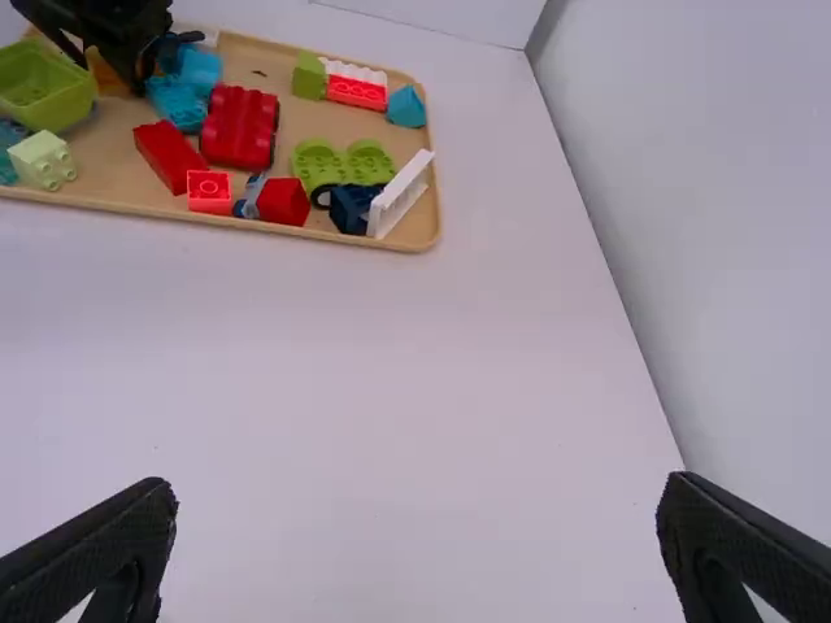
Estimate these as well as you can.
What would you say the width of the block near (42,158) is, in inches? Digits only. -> 1.5
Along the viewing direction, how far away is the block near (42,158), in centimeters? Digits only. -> 35.9
